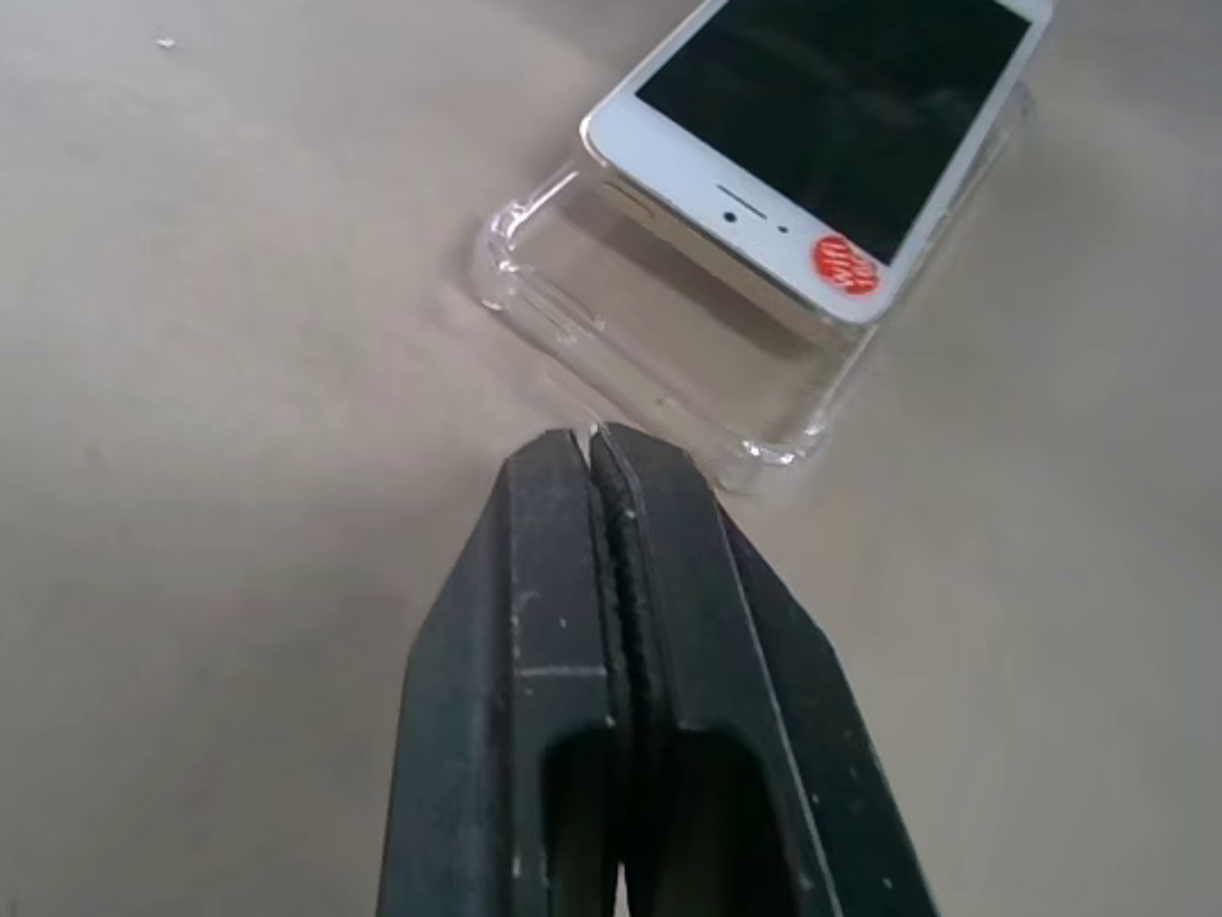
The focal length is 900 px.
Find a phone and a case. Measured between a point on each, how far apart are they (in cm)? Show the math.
Phone: pixel (815, 93), depth ≈ 15.1 cm
Case: pixel (657, 331), depth ≈ 13.5 cm
Offset across the image ≈ 5.2 cm
Depth offset = 15.1 - 13.5 = 1.6 cm
Distance = √(offset across the image² + depth offset²) = √(5.2² + 1.6²) = 5.4 cm
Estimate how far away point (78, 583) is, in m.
0.097
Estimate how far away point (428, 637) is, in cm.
6.8
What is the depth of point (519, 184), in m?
0.142
